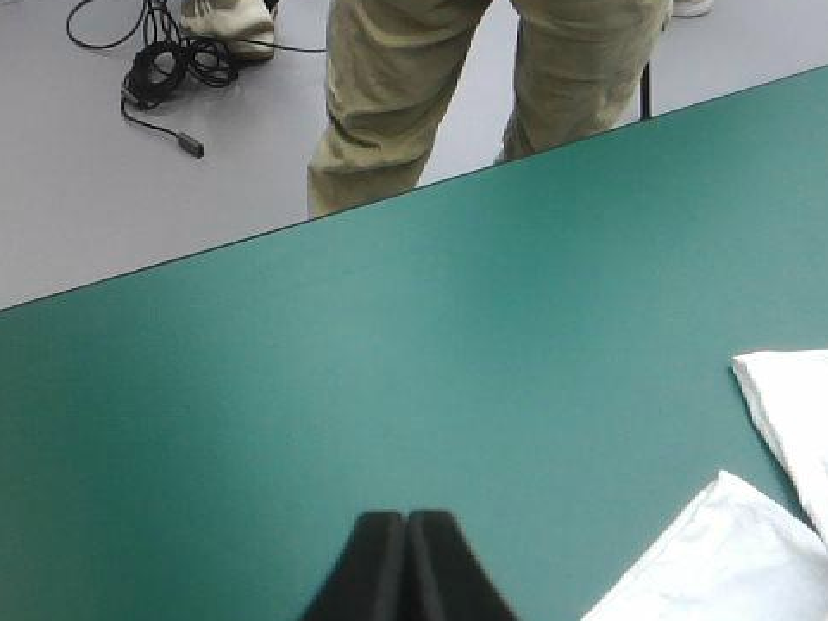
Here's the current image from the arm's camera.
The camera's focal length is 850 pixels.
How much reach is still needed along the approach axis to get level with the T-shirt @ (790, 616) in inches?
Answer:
9.9
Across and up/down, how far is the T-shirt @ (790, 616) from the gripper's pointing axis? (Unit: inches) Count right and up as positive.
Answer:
(+7.6, -8.1)
